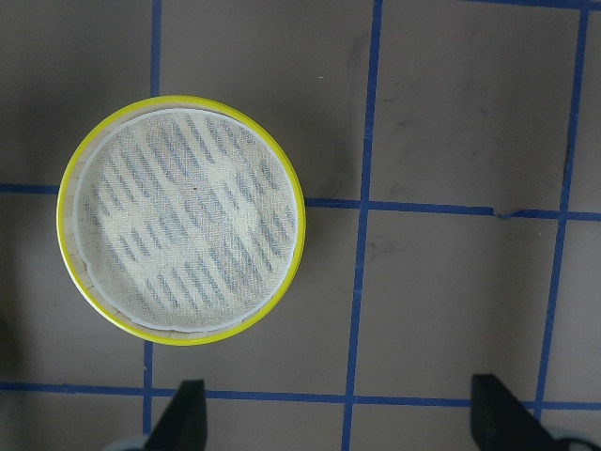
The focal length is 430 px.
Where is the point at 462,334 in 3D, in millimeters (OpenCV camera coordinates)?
(190, 135, 527)

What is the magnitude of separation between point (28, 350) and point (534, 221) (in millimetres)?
621

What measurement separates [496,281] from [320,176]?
0.807ft

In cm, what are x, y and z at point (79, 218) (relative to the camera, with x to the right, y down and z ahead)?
(-20.8, -0.4, 39.7)

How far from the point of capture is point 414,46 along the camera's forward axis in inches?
19.18

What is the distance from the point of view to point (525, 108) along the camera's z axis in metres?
0.50

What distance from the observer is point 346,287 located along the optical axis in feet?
1.69

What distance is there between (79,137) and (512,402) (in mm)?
504

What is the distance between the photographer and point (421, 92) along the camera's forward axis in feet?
1.62

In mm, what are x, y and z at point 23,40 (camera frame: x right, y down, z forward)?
(-311, -201, 475)

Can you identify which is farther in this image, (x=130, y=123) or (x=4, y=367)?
(x=4, y=367)

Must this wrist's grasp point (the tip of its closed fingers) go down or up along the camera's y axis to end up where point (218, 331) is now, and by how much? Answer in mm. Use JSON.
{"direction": "down", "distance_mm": 43}

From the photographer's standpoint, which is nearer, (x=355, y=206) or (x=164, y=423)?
(x=164, y=423)

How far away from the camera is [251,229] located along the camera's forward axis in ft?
1.38

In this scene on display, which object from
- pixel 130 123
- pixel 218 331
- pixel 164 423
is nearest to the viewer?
pixel 164 423

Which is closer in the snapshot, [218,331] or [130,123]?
[130,123]

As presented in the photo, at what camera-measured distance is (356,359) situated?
1.728 ft

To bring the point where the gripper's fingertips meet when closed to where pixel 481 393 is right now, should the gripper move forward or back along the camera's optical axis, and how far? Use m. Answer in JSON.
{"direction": "back", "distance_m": 0.023}

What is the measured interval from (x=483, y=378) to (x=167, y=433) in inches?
3.82

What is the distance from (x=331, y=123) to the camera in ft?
1.62

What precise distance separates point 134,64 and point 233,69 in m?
0.11

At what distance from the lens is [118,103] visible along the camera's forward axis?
485mm

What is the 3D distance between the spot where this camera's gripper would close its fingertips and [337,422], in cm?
42.0

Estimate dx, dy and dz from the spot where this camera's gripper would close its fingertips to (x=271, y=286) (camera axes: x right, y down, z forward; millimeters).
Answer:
(-44, 1, 261)

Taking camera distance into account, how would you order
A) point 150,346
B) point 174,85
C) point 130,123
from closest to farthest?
point 130,123 < point 174,85 < point 150,346

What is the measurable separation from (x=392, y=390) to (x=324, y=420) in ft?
0.30

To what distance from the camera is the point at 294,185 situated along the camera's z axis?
0.38 m
